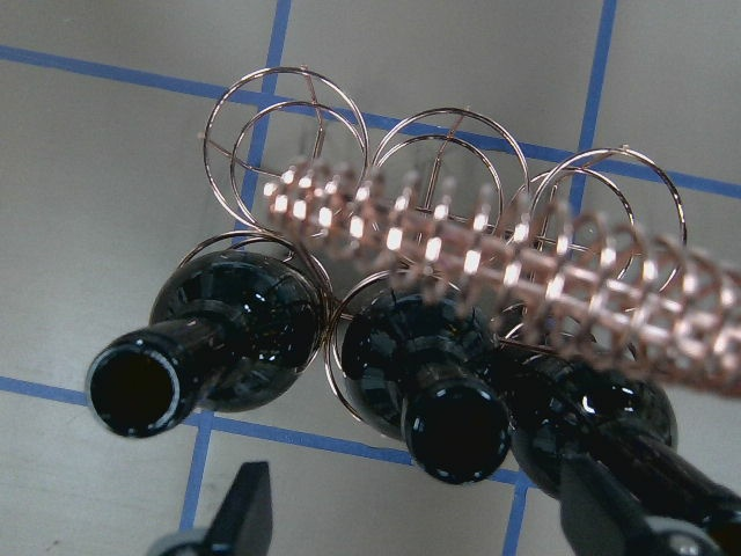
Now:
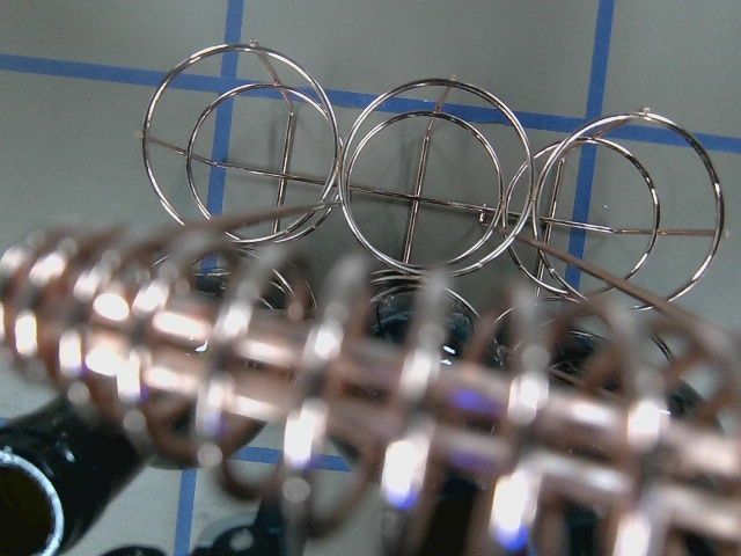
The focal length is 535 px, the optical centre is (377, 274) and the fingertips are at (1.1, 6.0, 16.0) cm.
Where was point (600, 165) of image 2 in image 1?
[587, 193]
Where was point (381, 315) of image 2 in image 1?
[396, 297]
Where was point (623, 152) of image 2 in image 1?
[607, 182]
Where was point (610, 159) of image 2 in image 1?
[596, 188]
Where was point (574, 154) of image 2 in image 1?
[566, 182]
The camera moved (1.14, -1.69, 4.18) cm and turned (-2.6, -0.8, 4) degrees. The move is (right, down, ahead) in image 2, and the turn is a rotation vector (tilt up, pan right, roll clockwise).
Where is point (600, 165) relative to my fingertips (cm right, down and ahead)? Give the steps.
Same point in image 1: (587, 193)
Lens distortion: small, but the parallax is too slight for a reliable depth
Depth ≈ 34.4 cm
Right of the camera = (x - centre x) · depth / focal length = (600 - 377) · 34.4 / 535 = 14.3 cm
Down from the camera = (y - centre y) · depth / focal length = (165 - 274) · 34.4 / 535 = -7.0 cm
Offset = (right, down, depth) - fingertips = (14.3, -7.0, 34.4) - (1.1, 6.0, 16.0) = (13.2, -13.0, 18.4) cm
Would the fingertips close on that exact spot? no
